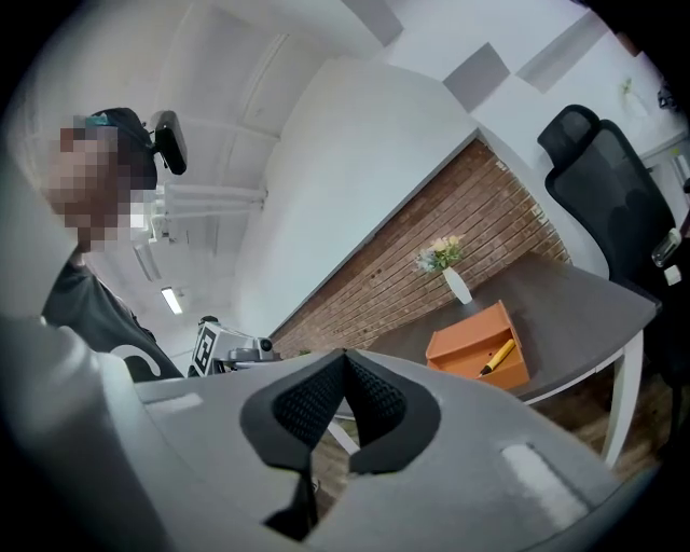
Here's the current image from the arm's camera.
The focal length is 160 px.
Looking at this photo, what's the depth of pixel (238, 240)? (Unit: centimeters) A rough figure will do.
248

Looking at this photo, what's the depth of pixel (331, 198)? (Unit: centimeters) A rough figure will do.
118

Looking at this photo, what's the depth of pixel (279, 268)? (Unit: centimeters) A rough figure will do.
185

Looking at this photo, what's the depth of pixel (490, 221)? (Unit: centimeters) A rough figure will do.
70

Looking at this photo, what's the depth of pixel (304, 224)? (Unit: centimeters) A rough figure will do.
142

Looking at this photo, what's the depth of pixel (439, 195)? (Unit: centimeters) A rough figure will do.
84

